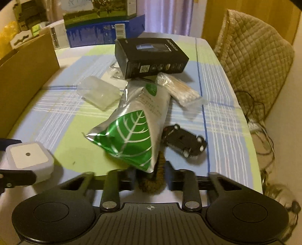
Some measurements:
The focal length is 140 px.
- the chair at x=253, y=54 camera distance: 44.1 centimeters
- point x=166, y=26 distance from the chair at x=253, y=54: 101.1 centimeters
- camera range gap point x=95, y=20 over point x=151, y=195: 21.5 centimeters
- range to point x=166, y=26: 111.3 centimeters
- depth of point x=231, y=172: 16.7 centimeters
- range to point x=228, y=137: 20.3 centimeters
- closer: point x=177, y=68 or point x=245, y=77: point x=177, y=68
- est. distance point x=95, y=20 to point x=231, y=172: 58.8 centimeters
